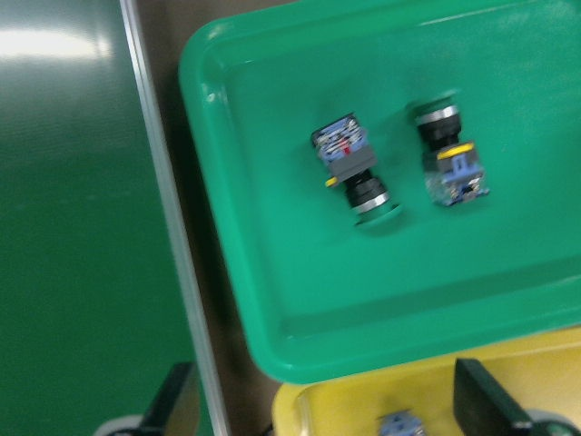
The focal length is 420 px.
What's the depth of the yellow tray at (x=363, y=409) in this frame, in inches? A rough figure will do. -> 13 in.
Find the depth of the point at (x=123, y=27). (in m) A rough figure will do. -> 0.24 m.
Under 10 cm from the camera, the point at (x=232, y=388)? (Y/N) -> N.
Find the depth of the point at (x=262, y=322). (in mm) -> 302 mm.
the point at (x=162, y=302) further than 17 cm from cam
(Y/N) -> Y.
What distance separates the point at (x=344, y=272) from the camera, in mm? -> 326 mm.
